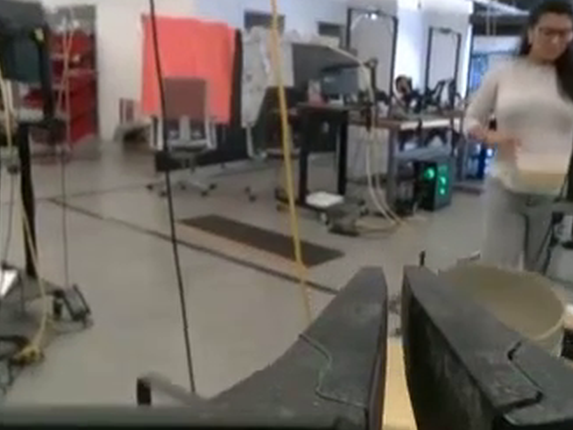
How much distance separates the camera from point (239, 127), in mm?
5822mm.

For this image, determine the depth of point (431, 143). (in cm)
527.8cm.

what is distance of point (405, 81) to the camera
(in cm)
502.1cm.

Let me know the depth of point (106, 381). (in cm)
229.4cm.

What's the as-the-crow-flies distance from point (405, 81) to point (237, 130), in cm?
179.2cm.

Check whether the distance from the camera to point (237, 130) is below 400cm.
No.

